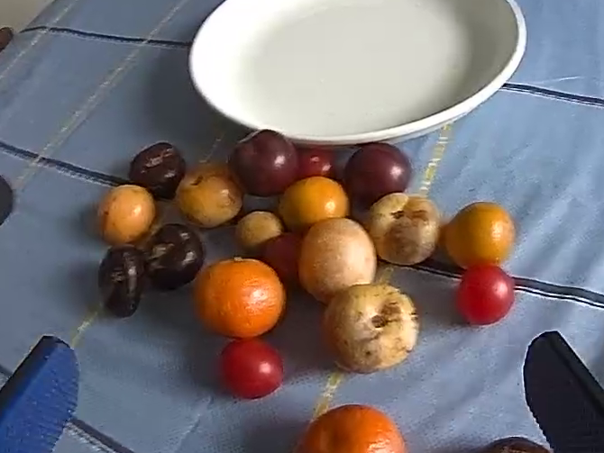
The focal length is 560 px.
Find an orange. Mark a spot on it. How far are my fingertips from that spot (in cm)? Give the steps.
Where the fingertips would meet: pixel (309, 336), depth ≈ 12.9 cm
Orange: pixel (238, 294), depth ≈ 27.1 cm
Forward = object depth - fingertip depth = 27.1 - 12.9 = 14.2 cm
Right of the fingertips ≈ -3.4 cm
Down from the fingertips ≈ 1.9 cm
Straight-line distance = sqrt(forward^2 + right^2 + down^2) = sqrt(14.2^2 + (-3.4)^2 + 1.9^2) = 14.7 cm
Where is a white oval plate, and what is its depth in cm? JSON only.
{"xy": [358, 47], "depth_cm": 44.1}
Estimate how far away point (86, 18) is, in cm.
58.6
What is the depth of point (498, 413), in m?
0.243
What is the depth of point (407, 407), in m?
0.255
